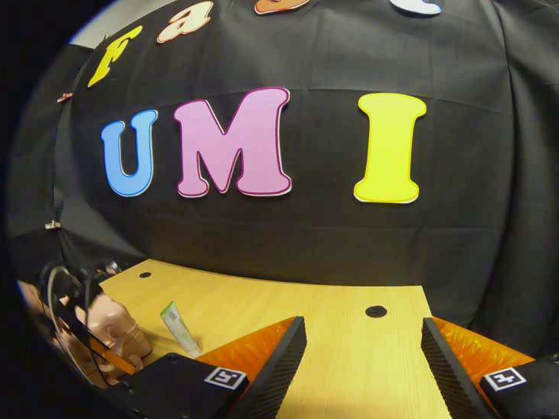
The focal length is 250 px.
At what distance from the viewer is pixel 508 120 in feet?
1.238

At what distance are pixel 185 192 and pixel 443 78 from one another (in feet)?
2.578

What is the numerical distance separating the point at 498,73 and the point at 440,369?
0.765 m

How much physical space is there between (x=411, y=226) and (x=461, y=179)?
0.626 ft

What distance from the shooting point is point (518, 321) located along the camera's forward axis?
0.345 meters

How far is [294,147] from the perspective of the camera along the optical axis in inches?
22.40

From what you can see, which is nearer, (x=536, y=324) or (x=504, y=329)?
(x=536, y=324)

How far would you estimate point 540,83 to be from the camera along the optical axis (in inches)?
9.59

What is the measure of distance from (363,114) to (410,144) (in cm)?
13.8

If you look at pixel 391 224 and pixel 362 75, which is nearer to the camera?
pixel 362 75

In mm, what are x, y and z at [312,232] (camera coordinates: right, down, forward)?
(85, 68, 631)

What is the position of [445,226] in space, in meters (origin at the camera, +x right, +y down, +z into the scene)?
(0.422, 0.050, 0.516)

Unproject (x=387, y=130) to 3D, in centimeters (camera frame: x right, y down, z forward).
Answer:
(23.8, -21.3, 49.4)

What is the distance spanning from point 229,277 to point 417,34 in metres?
1.020

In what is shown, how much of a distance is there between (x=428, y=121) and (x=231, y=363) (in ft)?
2.005

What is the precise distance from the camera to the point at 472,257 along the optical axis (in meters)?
0.511

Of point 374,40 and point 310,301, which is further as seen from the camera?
point 310,301

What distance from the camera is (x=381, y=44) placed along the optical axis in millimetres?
438

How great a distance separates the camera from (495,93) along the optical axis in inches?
14.59

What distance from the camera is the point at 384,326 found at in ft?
1.527

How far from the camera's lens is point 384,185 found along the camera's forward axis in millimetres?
534
